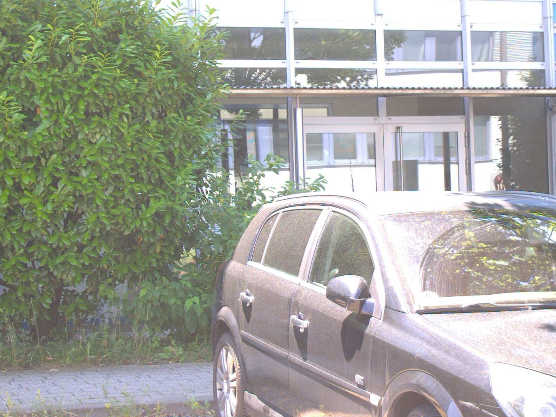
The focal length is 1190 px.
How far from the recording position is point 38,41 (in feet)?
31.7

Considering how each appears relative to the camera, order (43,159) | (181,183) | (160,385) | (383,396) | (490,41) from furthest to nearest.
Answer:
1. (490,41)
2. (181,183)
3. (43,159)
4. (160,385)
5. (383,396)

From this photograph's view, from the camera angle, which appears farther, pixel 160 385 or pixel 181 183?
pixel 181 183

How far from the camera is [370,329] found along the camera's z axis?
5150 millimetres

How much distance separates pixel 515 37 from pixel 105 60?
25.8 feet

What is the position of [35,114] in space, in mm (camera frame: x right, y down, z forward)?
(-1978, -760, 9676)

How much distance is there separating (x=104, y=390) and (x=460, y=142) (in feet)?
37.0

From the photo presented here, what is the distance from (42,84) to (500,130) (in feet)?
31.0

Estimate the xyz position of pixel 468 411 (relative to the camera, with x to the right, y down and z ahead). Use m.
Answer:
(0.68, 0.72, 4.26)

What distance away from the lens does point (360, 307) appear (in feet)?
17.0

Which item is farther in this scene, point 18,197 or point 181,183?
point 181,183

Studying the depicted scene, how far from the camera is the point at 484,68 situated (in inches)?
605

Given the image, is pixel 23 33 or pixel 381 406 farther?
pixel 23 33

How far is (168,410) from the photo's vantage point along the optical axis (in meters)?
7.80

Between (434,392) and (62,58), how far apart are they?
5871mm

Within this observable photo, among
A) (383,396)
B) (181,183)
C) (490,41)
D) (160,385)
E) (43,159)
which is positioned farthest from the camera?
(490,41)

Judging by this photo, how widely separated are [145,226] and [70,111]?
113cm

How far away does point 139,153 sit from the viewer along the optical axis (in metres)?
9.86

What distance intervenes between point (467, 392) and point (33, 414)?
13.5 ft

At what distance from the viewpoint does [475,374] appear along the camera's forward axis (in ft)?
14.2

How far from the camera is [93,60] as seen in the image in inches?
374

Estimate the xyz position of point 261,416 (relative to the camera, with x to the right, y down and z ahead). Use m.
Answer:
(-0.09, 1.17, 6.72)

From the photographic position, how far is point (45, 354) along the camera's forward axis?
9.89 metres
